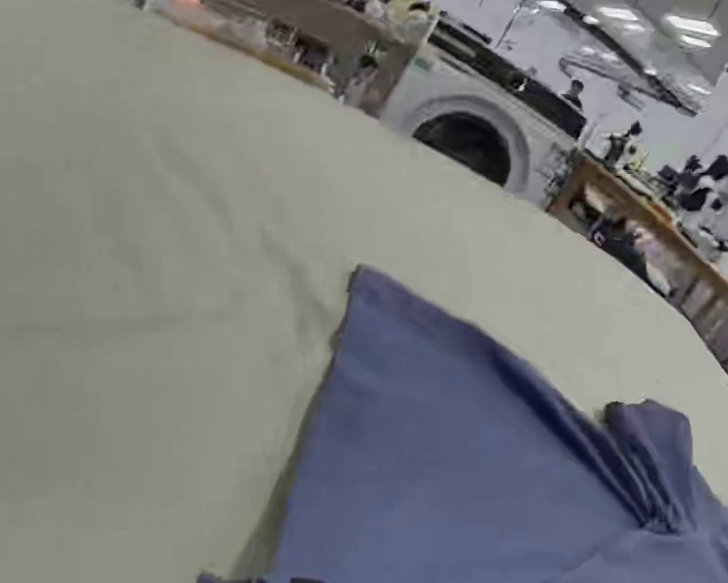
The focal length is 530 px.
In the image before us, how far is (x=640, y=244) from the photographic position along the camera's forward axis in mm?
4373

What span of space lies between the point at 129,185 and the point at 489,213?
652 mm

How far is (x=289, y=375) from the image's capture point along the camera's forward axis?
0.28m

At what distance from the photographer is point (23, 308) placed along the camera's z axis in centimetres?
20.4

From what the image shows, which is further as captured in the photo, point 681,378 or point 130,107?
point 681,378

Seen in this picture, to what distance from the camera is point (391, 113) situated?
1.58 metres

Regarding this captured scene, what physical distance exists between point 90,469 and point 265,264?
203mm

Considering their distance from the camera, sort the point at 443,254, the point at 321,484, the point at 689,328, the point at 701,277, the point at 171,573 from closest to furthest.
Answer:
1. the point at 171,573
2. the point at 321,484
3. the point at 443,254
4. the point at 689,328
5. the point at 701,277

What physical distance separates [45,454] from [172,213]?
208mm

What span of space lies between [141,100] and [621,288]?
98.6 cm

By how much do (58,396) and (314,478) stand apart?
118 millimetres

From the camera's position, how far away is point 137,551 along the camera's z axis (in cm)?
15.5

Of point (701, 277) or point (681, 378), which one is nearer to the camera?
point (681, 378)

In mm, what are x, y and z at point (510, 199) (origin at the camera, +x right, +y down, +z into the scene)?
(313, -197, 1100)

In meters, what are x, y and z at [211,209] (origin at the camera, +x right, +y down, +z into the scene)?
(-0.108, -0.061, 0.366)

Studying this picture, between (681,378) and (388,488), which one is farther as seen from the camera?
(681,378)

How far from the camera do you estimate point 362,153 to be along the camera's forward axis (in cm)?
73.7

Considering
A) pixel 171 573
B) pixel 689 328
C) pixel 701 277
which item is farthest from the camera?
pixel 701 277

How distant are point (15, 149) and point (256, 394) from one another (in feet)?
0.78

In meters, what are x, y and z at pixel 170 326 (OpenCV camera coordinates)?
(-0.096, 0.017, 0.251)

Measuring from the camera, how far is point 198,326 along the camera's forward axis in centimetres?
26.3

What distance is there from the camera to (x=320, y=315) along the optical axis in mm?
338

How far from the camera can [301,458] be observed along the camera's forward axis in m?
0.23
